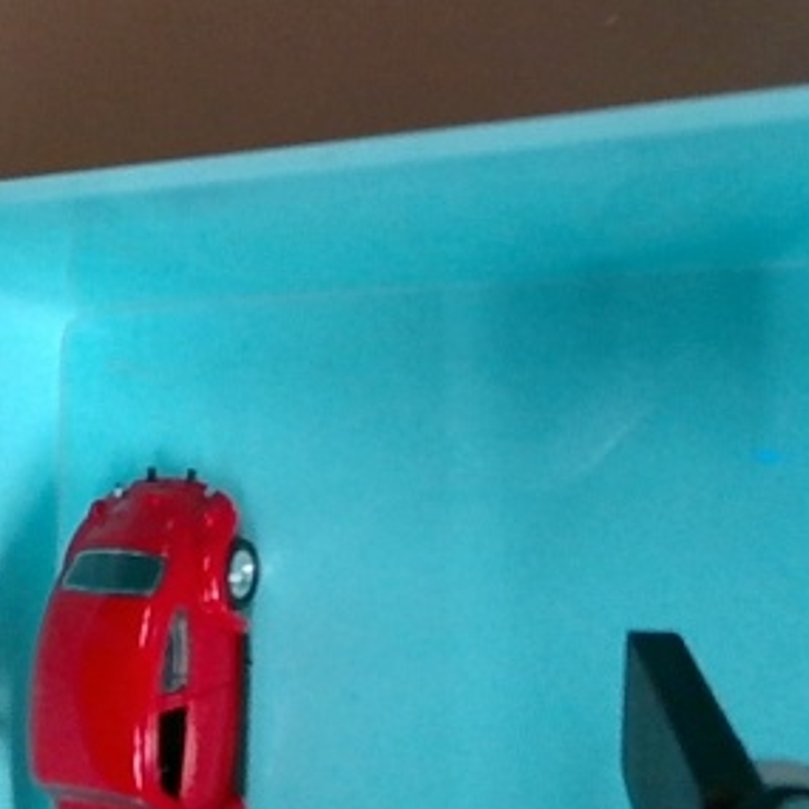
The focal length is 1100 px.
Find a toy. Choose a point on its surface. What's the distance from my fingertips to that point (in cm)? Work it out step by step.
Where the fingertips would meet: at (312, 654), depth ≈ 16.4 cm
Toy: at (140, 677), depth ≈ 25.6 cm
Forward = object depth − fingertip depth = 25.6 − 16.4 = 9.2 cm
Right of the fingertips ≈ -4.6 cm
Down from the fingertips ≈ 3.9 cm
Straight-line distance = √(forward² + right² + down²) = √(9.2² + (-4.6)² + 3.9²) = 11.0 cm
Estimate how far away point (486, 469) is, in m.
0.27
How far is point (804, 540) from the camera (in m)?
0.24
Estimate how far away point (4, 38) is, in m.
0.34
